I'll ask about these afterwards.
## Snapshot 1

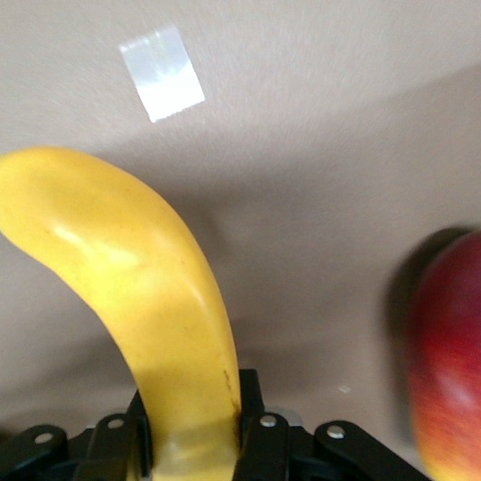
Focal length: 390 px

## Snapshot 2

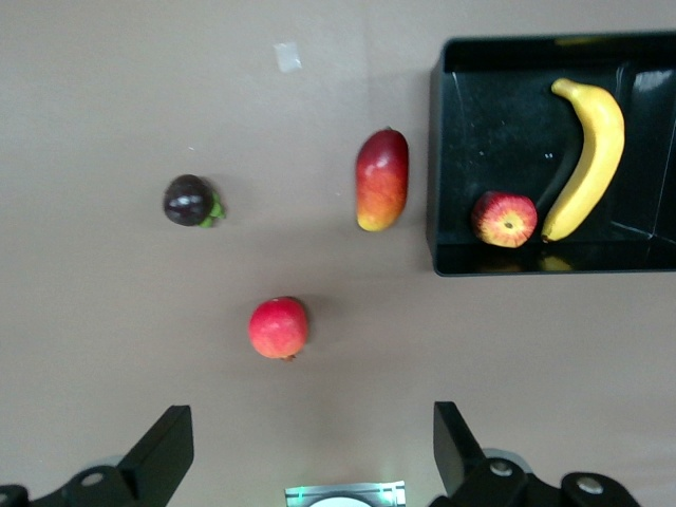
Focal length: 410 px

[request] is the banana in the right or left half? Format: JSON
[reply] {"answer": "right"}
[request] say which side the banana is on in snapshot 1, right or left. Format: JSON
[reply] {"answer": "left"}
